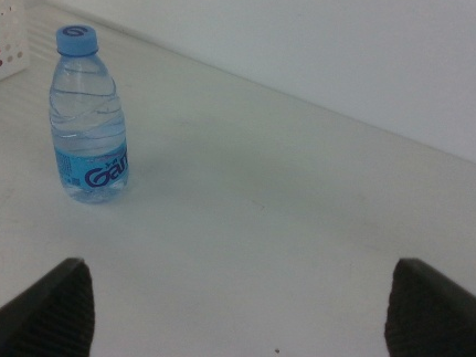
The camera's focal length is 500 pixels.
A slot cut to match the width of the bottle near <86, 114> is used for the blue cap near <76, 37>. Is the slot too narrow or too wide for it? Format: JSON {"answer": "too wide"}
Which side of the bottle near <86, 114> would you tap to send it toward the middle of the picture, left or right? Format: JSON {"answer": "left"}
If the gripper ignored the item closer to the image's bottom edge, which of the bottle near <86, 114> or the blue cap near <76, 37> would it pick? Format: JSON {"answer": "the blue cap"}
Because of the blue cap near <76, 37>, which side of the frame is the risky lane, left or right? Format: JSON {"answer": "left"}
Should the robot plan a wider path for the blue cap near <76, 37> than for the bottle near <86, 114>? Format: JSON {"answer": "no"}
